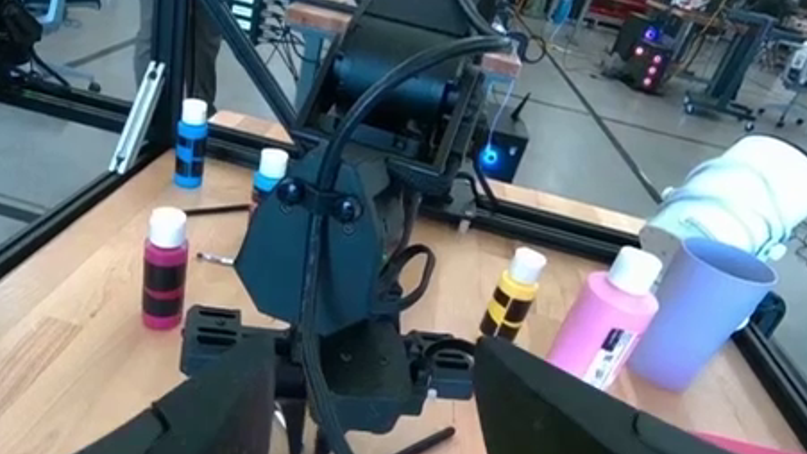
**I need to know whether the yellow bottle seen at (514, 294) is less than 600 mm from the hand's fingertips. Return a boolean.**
true

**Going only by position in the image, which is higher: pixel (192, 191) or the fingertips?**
pixel (192, 191)

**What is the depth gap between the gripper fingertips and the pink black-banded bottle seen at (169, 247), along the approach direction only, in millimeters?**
321 mm

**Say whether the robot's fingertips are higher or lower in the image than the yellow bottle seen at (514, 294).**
lower

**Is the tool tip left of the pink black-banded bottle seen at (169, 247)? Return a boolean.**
false

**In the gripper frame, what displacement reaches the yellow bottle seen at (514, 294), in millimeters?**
right 152 mm / down 148 mm / forward 367 mm

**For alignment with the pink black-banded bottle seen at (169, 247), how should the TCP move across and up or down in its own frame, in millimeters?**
left 130 mm / down 89 mm

